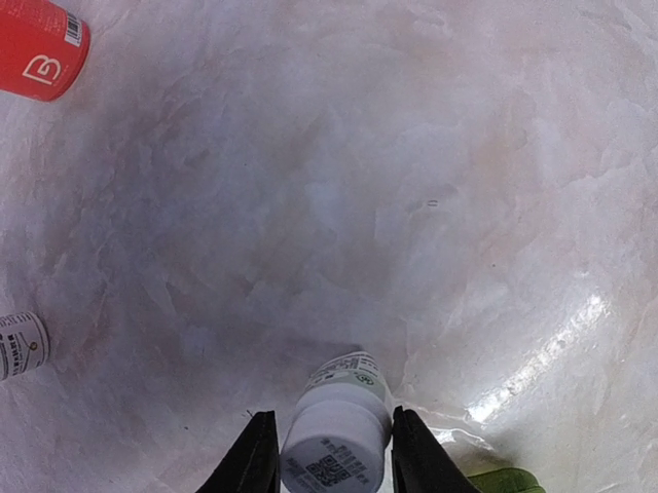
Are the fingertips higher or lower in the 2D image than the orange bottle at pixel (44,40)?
Lower.

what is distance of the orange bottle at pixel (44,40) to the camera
Approximately 115 mm.

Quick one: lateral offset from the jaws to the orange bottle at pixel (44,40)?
Left 137 mm.

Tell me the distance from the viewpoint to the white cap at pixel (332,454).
Approximately 72 mm.

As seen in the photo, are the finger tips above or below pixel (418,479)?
Above.

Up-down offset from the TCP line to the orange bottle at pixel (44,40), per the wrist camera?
Up 125 mm.

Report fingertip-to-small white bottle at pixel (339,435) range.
Approximately 23 mm.

